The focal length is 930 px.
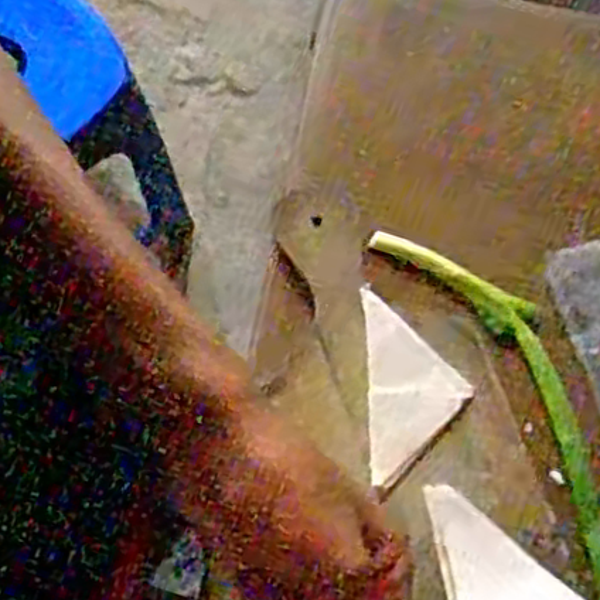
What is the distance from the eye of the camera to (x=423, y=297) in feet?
2.169

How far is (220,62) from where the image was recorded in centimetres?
149.2

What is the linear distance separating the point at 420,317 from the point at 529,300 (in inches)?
3.09

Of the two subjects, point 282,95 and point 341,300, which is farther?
point 282,95

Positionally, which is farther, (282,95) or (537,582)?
(282,95)

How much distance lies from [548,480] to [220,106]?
1.001 meters

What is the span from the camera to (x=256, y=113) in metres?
1.478

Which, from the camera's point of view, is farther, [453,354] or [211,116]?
[211,116]

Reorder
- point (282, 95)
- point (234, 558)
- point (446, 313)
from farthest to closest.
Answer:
1. point (282, 95)
2. point (446, 313)
3. point (234, 558)

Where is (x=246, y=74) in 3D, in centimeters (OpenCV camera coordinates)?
(-8.5, -35.9, 148.2)

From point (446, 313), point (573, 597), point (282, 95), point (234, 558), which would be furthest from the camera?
point (282, 95)

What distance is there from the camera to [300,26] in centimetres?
149.5

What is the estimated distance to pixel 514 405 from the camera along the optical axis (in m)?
0.647

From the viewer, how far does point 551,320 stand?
25.95 inches

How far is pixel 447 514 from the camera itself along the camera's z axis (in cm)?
60.9

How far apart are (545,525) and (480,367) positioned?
0.113 meters

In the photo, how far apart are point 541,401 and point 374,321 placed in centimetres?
12.8

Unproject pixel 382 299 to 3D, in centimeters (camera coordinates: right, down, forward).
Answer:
(5.8, 0.0, 65.4)

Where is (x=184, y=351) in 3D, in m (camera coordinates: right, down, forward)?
(-0.042, 0.019, 0.336)

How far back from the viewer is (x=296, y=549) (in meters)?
0.334

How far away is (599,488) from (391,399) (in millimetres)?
154

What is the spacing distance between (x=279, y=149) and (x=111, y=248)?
1.163 m

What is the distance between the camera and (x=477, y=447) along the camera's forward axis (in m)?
0.628
